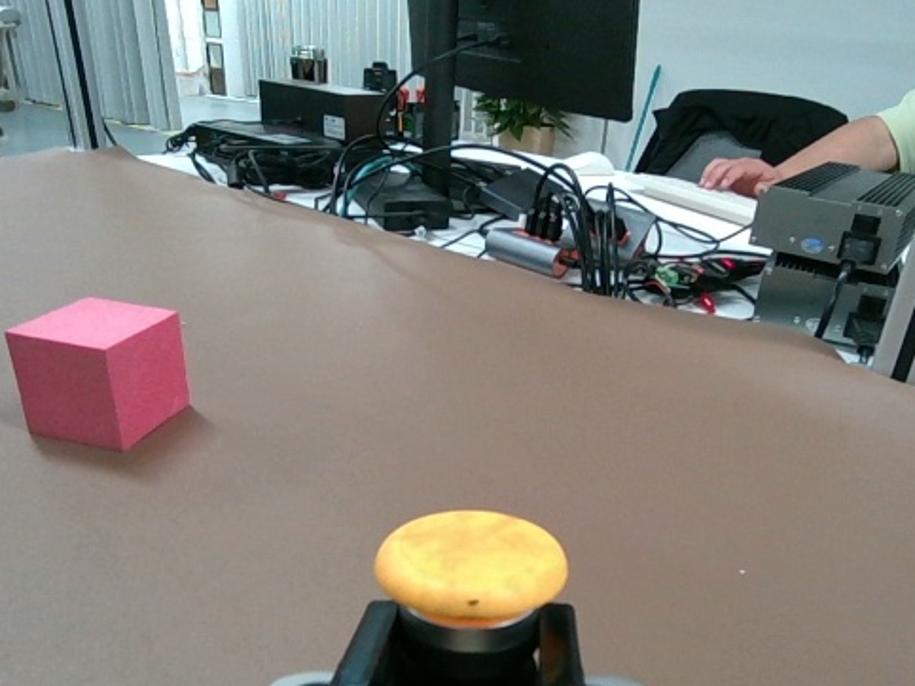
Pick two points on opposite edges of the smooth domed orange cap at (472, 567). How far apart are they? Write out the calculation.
Real size ≈ 3.9 cm
Endpoints: (376, 567), (567, 567)
Size in pixels = 567 - 376 = 191 px
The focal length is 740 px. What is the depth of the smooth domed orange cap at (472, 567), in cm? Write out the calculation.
Depth = focal length × real size / size in pixels = 740 × 3.9 / 191 = 15.1 cm
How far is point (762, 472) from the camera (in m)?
0.42
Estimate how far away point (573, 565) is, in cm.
33.2
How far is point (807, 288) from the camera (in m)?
0.64
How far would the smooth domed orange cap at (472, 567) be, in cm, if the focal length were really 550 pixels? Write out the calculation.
Depth = focal length × real size / size in pixels = 550 × 3.9 / 191 = 11.2 cm
